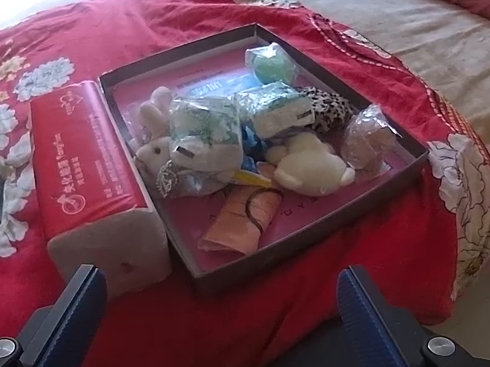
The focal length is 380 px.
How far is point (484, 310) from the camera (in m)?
0.595
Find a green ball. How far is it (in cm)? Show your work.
Pixel: (270, 65)
Edge pixels: (245, 62), (297, 65)
Size in pixels = sqrt((297 - 245)**2 + (65 - 62)**2) = 52 px
Actual size ~ 5.6 cm
Distance from the camera = focal length * actual size / size in pixels = 380 * 5.6 / 52 = 40.9 cm
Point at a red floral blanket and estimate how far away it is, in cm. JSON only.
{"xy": [135, 20], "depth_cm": 61.0}
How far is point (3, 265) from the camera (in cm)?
30.3
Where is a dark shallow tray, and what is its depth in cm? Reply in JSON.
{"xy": [407, 143], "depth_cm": 31.6}
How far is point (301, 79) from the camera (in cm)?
43.4
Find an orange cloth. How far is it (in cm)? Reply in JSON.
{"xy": [242, 218], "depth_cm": 28.4}
